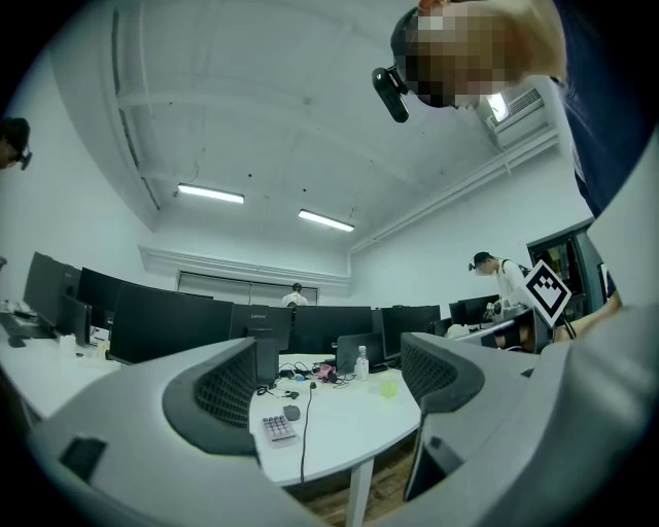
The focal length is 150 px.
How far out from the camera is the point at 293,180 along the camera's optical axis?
2.721m

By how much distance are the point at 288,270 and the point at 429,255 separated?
299.9 centimetres

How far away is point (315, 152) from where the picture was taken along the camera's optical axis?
7.239 feet

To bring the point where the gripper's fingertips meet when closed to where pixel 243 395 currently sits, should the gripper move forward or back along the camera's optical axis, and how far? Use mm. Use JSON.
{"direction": "back", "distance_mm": 52}

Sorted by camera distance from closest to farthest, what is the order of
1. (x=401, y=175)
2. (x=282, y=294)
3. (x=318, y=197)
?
(x=401, y=175), (x=318, y=197), (x=282, y=294)

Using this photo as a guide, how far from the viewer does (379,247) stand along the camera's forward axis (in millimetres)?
3754

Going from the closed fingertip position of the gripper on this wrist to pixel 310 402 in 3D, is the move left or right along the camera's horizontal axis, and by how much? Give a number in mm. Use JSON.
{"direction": "left", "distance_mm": 96}

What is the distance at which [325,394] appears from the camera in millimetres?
614

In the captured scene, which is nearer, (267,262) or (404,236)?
(404,236)

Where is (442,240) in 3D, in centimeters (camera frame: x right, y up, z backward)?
(198.8, 37.5, -241.9)

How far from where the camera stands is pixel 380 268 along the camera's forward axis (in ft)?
11.842

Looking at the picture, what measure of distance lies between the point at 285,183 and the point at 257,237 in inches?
59.54

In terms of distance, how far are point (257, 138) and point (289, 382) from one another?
292.0cm

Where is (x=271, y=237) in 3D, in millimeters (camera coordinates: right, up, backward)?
(-1484, 604, -3731)

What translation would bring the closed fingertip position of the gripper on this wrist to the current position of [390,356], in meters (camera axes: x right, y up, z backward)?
(0.362, -0.535, -0.726)

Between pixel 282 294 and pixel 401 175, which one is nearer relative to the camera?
pixel 401 175

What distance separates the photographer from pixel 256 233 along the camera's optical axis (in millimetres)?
3583

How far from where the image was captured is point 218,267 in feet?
9.659

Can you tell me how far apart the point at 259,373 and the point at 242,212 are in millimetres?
3647

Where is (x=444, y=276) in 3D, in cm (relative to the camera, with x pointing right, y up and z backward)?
(193.1, -25.7, -230.0)

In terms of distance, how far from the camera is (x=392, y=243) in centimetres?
340.5

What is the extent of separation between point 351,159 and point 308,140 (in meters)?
0.763

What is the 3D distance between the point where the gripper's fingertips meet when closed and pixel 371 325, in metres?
1.191

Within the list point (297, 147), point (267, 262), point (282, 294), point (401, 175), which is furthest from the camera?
point (282, 294)

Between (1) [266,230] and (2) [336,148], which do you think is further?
(1) [266,230]

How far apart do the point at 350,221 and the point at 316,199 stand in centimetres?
111.7

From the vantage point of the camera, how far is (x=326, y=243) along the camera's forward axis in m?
4.431
